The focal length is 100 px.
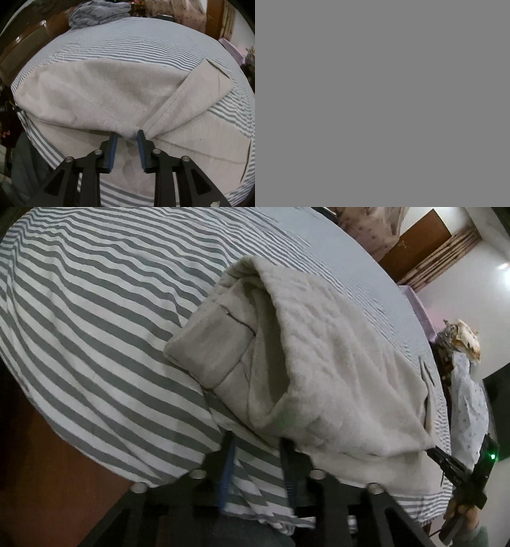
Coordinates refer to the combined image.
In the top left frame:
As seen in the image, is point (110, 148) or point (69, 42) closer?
point (110, 148)

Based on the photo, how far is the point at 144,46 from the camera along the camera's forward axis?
0.987 feet

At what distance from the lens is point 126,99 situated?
0.541 feet

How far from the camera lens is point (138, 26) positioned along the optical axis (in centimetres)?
49.9

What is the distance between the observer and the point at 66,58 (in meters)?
0.308

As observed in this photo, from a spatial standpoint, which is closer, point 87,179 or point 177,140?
point 87,179

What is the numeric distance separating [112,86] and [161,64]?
0.159 meters

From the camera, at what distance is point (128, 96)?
16.7 centimetres

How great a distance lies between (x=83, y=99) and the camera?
0.531 feet

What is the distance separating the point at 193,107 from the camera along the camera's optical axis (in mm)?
149

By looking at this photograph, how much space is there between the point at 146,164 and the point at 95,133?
11.2 cm

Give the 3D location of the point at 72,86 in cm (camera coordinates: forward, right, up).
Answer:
(17.5, -11.4, 4.5)

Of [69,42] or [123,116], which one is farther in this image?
[69,42]

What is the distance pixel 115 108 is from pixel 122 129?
4.2 cm

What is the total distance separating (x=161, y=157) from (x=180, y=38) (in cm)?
58.3

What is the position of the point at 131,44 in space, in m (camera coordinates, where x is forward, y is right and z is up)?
(0.314, 0.015, 0.243)

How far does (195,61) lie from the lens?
0.828ft
